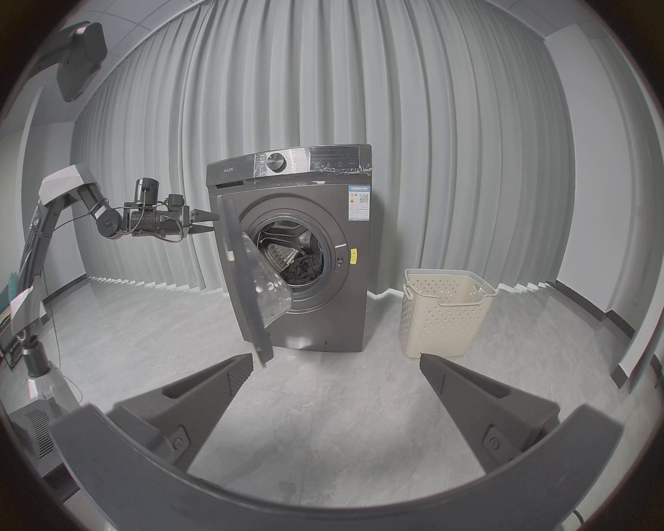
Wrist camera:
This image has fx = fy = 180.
Depth reading at the clothes located at (x=304, y=266) in meters? Return JSON.

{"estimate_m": 0.813}

What's the distance to the spot at (x=442, y=338) from the camera position in meters? Return JSON.

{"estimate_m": 0.659}

Looking at this photo, is the spot at (x=352, y=259) farther from the camera than the spot at (x=305, y=282)? Return JSON.

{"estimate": false}

Tell me how far it is between the clothes located at (x=304, y=266) and the spot at (x=320, y=283). Answer in meters. Return JSON.

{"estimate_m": 0.181}

